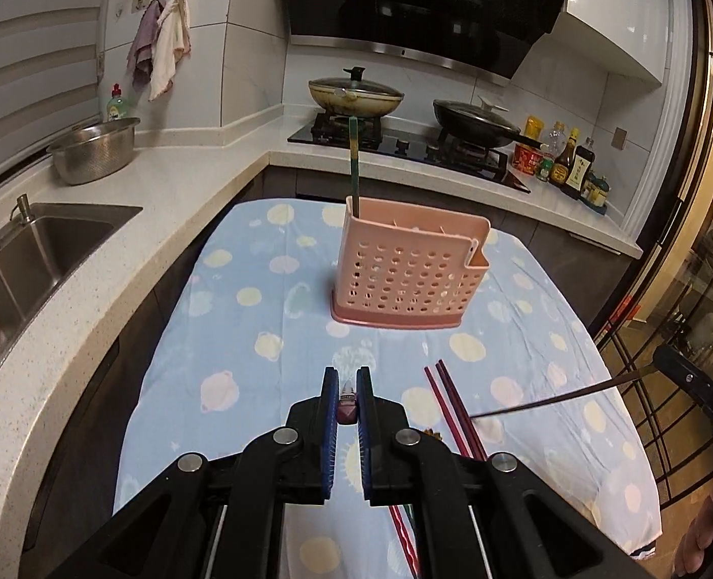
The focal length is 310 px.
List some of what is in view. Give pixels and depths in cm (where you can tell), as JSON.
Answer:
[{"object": "dark red chopstick", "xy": [347, 409]}, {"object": "sink", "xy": [16, 269]}, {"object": "thin rod", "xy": [558, 398], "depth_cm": 34.4}, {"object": "pink perforated utensil holder", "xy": [405, 274], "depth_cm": 35.2}, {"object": "green chopstick", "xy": [354, 163]}, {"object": "blue patterned tablecloth", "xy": [244, 350], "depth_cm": 33.3}]

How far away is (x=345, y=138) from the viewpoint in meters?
0.892

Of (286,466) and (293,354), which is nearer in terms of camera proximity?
(286,466)

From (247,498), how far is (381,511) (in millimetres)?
238

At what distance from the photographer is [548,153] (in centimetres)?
108.3

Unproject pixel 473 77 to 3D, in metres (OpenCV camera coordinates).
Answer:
(0.492, -0.882, 1.014)

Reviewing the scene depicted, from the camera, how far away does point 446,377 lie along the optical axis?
352mm

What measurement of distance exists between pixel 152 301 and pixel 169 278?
5.1 cm

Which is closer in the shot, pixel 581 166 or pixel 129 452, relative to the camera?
pixel 129 452

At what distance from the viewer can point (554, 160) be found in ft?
3.442

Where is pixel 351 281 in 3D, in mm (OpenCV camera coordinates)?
(-5, -9, 359)

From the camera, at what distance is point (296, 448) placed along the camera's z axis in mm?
70

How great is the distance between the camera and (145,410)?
0.249 metres

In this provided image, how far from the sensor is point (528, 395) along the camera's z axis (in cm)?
34.5

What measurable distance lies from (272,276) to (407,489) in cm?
40.3

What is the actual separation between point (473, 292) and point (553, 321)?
0.219 m

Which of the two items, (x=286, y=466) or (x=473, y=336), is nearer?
(x=286, y=466)

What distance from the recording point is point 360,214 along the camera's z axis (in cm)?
36.1
